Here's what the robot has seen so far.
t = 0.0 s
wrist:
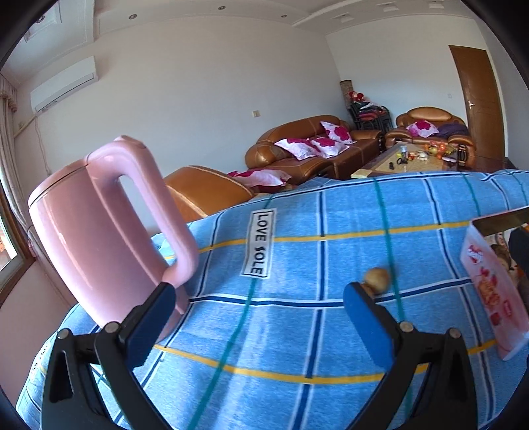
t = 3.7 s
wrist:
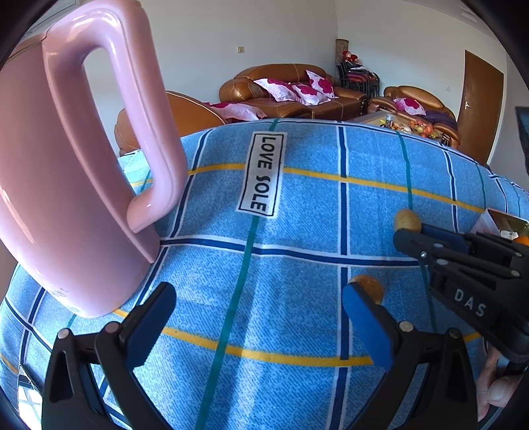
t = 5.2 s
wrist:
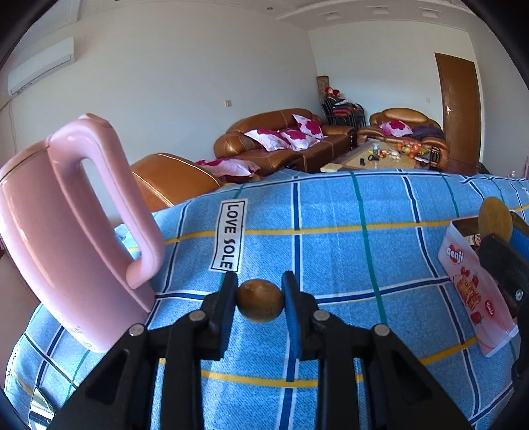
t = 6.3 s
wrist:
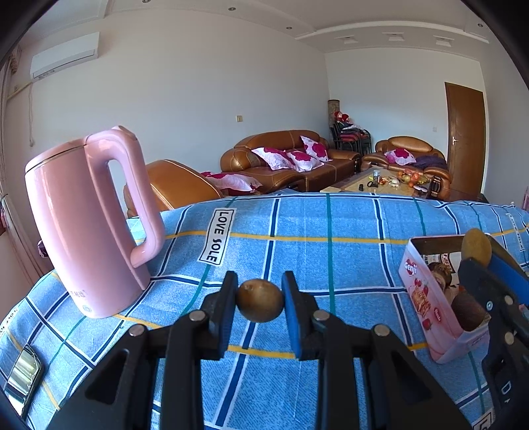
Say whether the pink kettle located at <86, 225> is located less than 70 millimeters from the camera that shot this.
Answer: No.
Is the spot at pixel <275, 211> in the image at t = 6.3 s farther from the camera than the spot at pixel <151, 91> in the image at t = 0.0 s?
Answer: No.
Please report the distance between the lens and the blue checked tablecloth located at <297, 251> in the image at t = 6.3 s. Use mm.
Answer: Around 262 millimeters.
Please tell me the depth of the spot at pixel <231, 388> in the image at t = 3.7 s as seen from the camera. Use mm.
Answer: Around 91 millimeters.
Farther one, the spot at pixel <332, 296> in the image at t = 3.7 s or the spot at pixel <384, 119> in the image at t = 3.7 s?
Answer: The spot at pixel <384, 119> in the image at t = 3.7 s.
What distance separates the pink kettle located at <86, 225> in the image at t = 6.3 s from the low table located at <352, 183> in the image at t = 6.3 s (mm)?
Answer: Around 1764 millimeters.
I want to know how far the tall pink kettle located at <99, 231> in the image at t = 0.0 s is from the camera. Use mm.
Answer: Around 148 millimeters.
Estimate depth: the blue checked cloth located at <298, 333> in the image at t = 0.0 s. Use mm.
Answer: Around 161 millimeters.
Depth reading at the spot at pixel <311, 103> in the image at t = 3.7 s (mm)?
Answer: Around 1865 millimeters.
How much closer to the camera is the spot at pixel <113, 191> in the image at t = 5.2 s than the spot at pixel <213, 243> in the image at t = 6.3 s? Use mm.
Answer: 160 millimeters.
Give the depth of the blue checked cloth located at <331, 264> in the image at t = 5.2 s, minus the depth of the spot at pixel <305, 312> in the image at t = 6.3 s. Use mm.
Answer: 118 millimeters.
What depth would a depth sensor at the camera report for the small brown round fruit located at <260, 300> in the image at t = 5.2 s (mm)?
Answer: Around 101 millimeters.
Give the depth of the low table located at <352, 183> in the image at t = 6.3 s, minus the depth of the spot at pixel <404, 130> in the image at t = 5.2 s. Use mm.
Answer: -699 millimeters.
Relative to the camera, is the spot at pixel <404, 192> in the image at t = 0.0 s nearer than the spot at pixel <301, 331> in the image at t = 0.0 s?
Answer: No.
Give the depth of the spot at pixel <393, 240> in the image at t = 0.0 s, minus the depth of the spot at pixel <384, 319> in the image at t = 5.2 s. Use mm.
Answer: 57 millimeters.
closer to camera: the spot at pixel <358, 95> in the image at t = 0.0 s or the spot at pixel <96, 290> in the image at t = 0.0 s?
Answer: The spot at pixel <96, 290> in the image at t = 0.0 s.
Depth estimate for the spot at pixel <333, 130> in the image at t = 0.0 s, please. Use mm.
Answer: Around 2537 millimeters.
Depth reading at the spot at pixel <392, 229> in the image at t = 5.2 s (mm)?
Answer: Around 201 millimeters.
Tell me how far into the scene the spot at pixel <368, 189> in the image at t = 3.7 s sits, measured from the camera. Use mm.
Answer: Around 175 millimeters.
